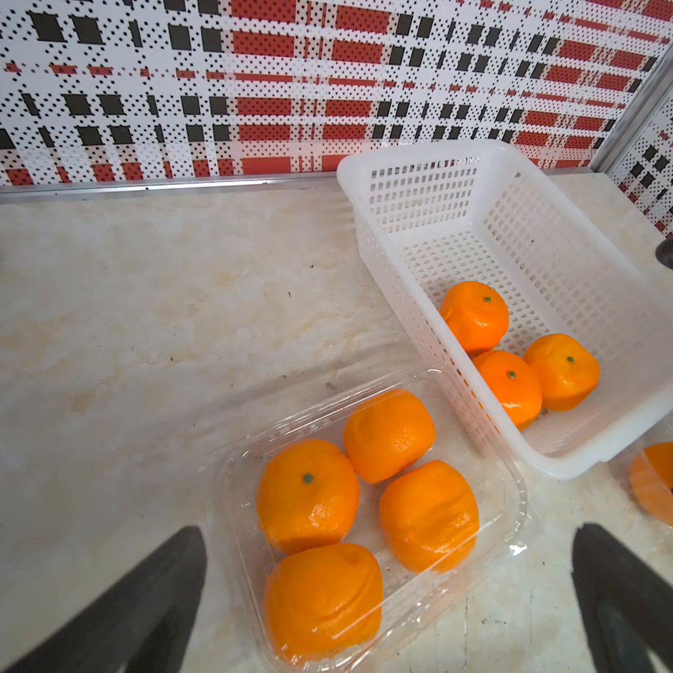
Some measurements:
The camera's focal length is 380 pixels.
Operator: Suppose the small round bright-orange fruit located at column 473, row 309 gets nudged to the left in the picture; would it end up more centred?
Robot: yes
Operator: As the wrist camera sees it, which direction, right or left, takes the gripper away from contact with the small round bright-orange fruit located at column 473, row 309?
Robot: left
